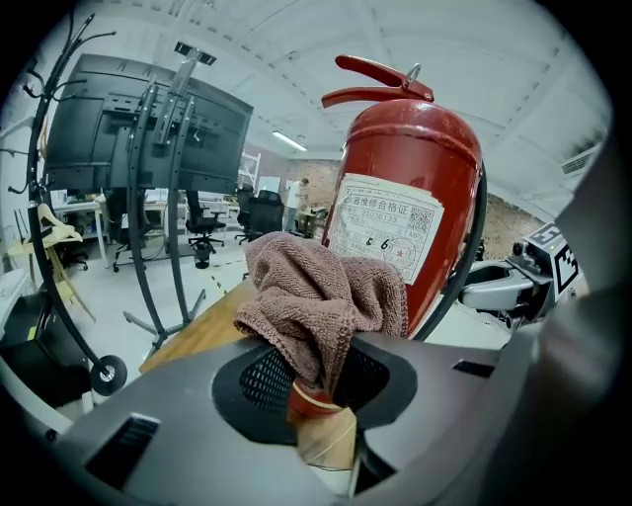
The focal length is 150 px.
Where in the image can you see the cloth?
(321, 295)

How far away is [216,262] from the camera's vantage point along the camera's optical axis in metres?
1.876

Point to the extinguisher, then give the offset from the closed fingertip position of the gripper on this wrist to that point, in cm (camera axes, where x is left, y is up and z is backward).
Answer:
[416,197], offset (-5.5, 8.3, 3.4)

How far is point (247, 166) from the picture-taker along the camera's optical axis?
3234 millimetres

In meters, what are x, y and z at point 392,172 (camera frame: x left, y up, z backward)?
(-0.050, 0.046, -0.080)

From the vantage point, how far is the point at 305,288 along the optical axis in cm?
9.4

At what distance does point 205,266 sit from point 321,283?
209.5cm

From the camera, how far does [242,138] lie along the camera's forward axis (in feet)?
2.851

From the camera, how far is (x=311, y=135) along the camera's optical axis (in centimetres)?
350.8

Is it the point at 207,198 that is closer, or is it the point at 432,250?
the point at 432,250

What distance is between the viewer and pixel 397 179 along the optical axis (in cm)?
7.9

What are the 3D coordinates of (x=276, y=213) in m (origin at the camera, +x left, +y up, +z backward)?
(0.444, 0.425, -1.882)

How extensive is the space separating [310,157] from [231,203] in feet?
9.212

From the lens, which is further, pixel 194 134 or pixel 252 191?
pixel 252 191

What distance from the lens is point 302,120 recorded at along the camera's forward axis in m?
2.765

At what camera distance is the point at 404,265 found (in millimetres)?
83

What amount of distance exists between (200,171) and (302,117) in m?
3.077

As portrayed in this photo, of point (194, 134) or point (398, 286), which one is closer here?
point (398, 286)

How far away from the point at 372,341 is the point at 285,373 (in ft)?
0.206
